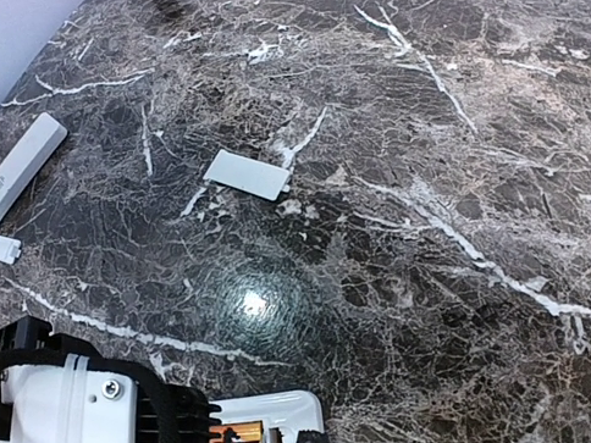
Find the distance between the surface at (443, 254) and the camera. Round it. 23 cm from the camera.
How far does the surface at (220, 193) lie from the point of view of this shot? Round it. The camera is 29 cm from the surface at (220, 193).
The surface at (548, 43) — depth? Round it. Depth: 27 cm.
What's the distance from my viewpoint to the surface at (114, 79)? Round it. Around 39 cm.
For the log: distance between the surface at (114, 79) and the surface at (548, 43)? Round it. Around 41 cm, point to point.
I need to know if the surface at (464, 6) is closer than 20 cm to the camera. no
